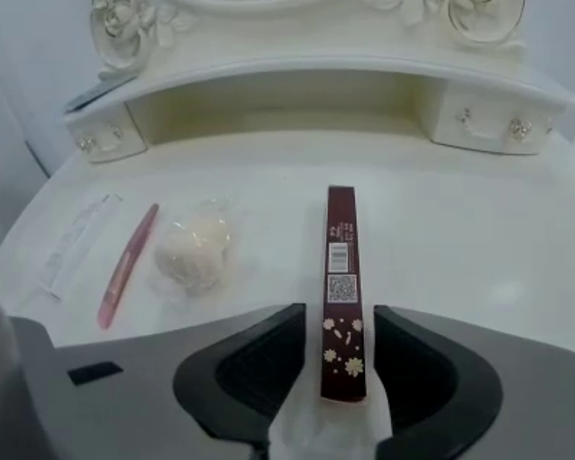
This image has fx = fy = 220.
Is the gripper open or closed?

Partly open

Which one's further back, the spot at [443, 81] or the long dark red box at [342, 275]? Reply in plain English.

Seen from the camera, of the spot at [443, 81] and the long dark red box at [342, 275] the further one is the spot at [443, 81].

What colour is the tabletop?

The tabletop is white.

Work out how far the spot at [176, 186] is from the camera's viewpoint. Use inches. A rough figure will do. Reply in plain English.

Measured from the camera, the spot at [176, 186] is 9 inches away.

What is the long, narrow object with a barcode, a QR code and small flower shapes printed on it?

A slim box

